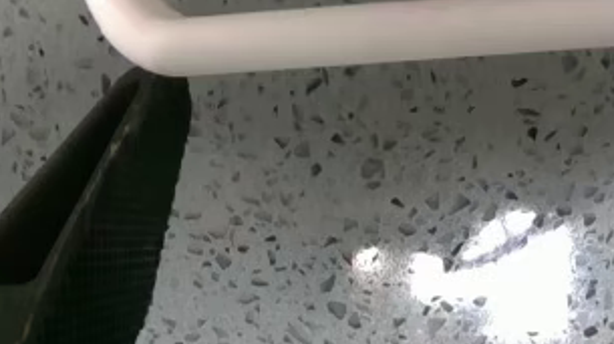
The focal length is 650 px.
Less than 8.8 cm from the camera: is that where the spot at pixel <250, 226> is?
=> no
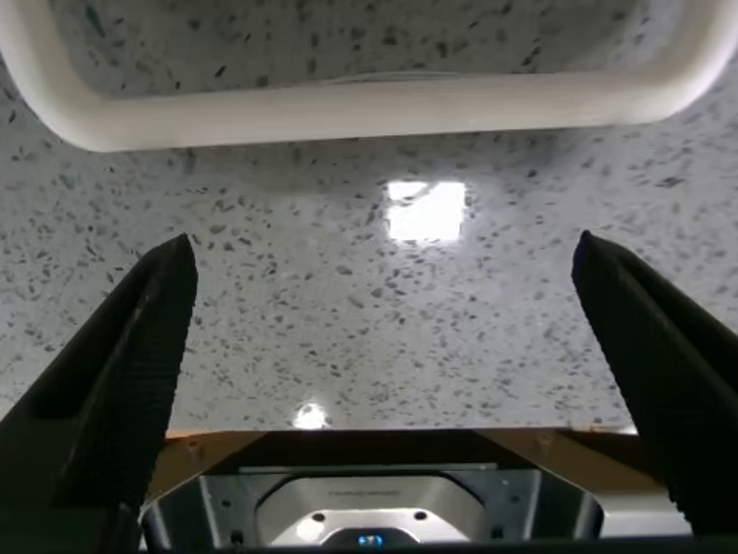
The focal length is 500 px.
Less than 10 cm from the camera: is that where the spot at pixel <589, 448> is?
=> no
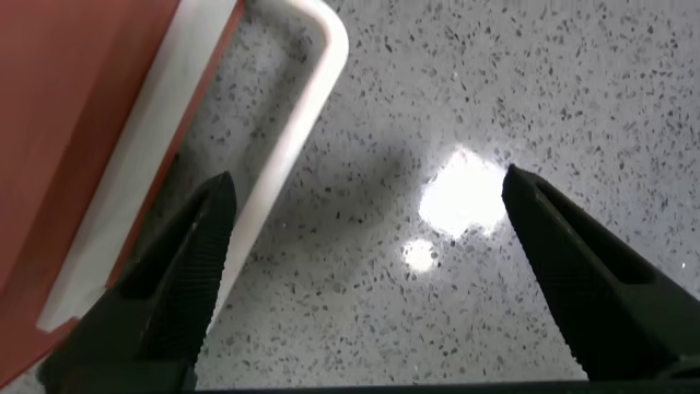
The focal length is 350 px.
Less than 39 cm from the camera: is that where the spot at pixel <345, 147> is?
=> yes
